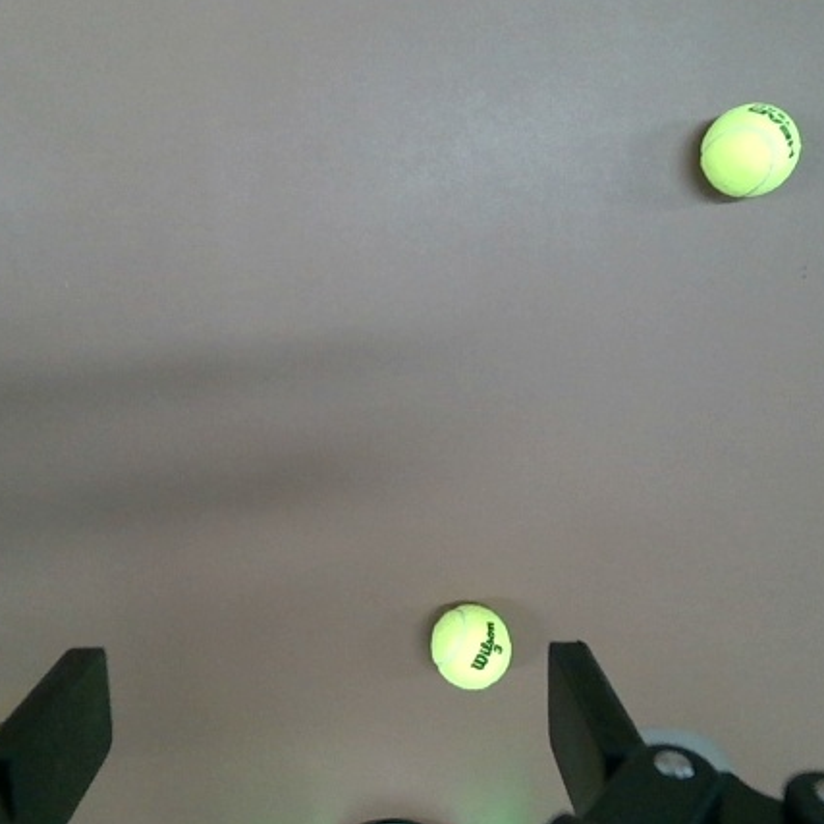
The physical width of the yellow-green felt tennis ball comes out to 7.0 cm.
Judging by eye, the brown tabletop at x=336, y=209 is 59.8 cm from the camera.
